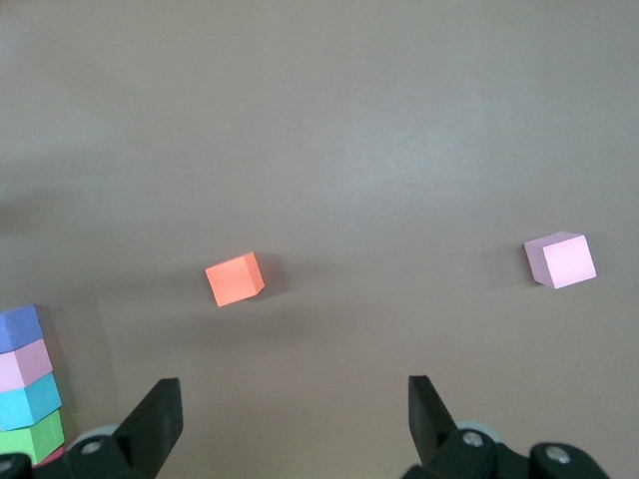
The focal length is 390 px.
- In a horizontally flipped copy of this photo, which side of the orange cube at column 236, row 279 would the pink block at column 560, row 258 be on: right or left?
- Left.
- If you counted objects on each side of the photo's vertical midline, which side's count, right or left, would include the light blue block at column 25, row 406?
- Left.
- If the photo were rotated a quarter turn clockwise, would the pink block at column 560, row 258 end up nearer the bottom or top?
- Bottom.
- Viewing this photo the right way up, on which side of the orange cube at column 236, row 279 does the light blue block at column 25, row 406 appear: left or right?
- Left.
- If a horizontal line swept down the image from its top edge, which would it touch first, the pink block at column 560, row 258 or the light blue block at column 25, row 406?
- The pink block.
